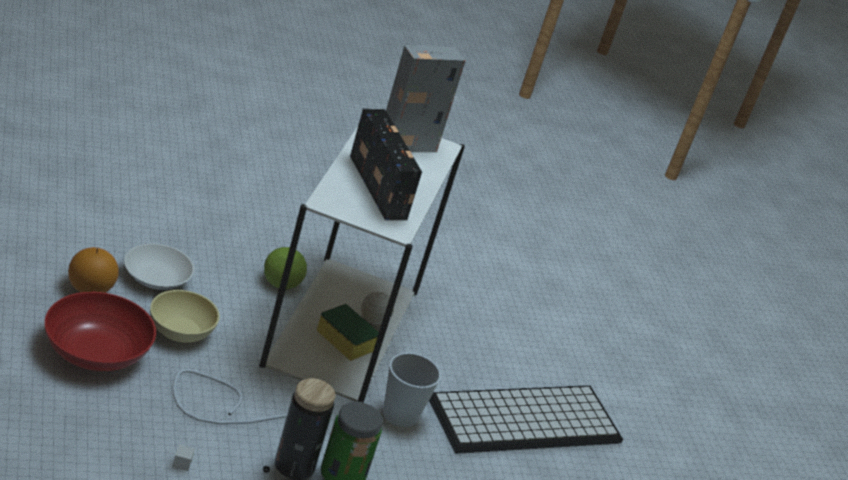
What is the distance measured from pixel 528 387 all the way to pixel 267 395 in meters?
0.455

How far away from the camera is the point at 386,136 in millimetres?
2272

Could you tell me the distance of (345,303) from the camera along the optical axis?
101.43 inches

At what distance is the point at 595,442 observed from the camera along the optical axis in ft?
8.014

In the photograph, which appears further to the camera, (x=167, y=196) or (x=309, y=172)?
(x=309, y=172)

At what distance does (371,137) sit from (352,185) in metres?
0.079

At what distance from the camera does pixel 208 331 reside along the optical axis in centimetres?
237.1

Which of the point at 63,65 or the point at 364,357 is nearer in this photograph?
the point at 364,357

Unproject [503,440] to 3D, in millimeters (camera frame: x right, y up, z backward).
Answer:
(124, -314, -2378)

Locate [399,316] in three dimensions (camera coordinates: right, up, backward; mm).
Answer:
(-42, -130, -2586)

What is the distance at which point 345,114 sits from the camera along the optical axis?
310.8cm

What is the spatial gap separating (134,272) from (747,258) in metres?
1.259

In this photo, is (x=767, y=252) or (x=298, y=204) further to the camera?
(x=767, y=252)

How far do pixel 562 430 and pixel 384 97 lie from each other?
3.386ft

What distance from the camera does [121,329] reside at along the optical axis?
236.2 centimetres

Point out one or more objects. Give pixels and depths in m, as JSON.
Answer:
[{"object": "bowl", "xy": [159, 266], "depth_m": 2.529}]

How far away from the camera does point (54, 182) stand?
2.653 metres

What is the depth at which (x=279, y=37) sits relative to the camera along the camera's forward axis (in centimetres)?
330.6
